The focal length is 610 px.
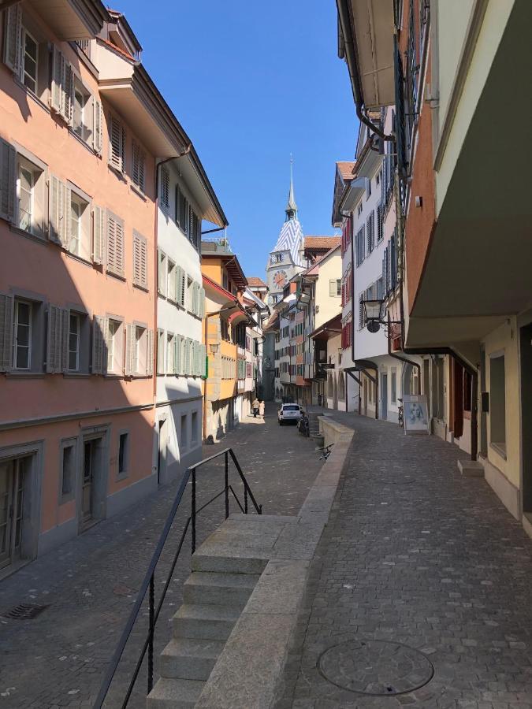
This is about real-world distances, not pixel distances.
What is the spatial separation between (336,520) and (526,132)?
21.8 ft

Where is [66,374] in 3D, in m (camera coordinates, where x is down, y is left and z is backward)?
(0.41, 4.02, -12.31)

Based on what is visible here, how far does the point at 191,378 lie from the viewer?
80.0 ft

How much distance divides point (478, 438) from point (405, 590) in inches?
315

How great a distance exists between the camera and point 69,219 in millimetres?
12477

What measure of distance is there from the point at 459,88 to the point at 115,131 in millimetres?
14440

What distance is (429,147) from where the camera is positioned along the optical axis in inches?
152

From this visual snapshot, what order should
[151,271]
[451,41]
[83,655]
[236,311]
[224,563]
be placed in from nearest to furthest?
[451,41] < [224,563] < [83,655] < [151,271] < [236,311]

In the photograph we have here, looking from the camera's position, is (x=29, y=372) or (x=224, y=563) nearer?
(x=224, y=563)

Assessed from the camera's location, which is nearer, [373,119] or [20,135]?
[20,135]

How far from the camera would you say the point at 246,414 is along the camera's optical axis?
58219 millimetres

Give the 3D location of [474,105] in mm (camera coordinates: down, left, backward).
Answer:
(-926, -778, -2273)

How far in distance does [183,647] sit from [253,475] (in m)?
16.0

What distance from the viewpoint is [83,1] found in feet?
36.9

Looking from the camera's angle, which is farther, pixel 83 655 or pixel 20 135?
pixel 20 135

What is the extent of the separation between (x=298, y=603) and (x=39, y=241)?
8.73 meters

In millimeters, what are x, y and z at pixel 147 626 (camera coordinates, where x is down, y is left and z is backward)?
(3559, 1545, -7980)

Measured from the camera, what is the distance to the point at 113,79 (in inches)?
563

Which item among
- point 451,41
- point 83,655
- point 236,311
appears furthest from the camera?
point 236,311

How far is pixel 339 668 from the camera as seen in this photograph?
157 inches

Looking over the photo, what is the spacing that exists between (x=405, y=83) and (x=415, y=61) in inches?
66.2

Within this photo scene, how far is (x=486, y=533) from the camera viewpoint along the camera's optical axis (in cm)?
755

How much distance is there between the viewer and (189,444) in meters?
24.1
